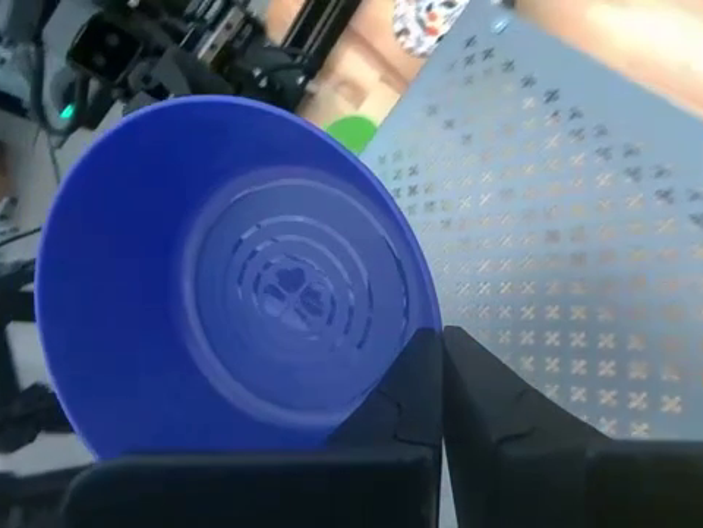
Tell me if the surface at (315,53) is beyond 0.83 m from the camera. no
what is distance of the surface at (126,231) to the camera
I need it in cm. 14.9
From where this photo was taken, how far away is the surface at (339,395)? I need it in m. 0.156
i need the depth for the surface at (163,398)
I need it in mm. 154
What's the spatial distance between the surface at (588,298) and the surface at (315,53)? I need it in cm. 49.1
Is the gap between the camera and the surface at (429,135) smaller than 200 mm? no
